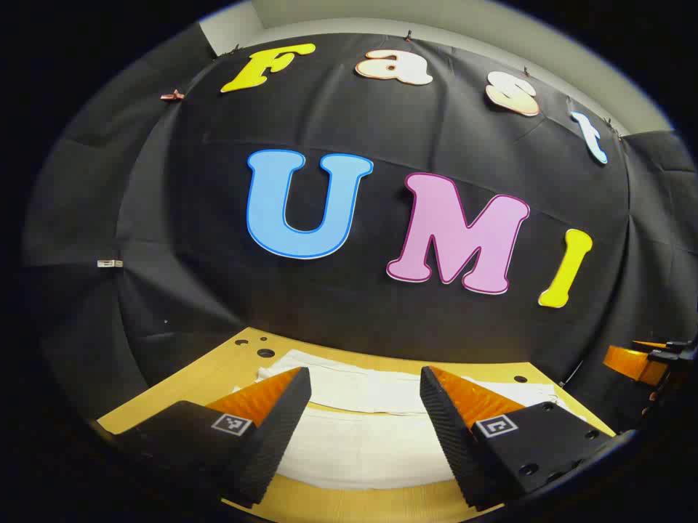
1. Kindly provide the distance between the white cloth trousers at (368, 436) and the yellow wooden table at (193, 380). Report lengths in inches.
About 17.3 inches apart.
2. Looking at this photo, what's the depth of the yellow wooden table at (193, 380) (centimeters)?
The camera is 40.8 centimeters from the yellow wooden table at (193, 380).
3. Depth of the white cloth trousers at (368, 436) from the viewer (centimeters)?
Somewhere near 33.8 centimeters.
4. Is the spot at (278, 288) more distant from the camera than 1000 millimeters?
No
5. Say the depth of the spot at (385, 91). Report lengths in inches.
Approximately 18.5 inches.
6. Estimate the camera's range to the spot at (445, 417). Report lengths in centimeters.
Depth: 8.5 centimeters.
